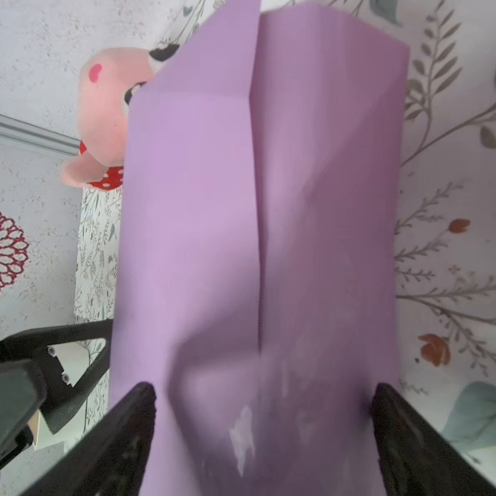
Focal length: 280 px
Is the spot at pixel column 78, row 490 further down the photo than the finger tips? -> Yes.
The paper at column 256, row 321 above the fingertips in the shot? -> Yes.
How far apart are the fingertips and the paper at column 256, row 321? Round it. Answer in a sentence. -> The distance from the fingertips to the paper at column 256, row 321 is 3cm.
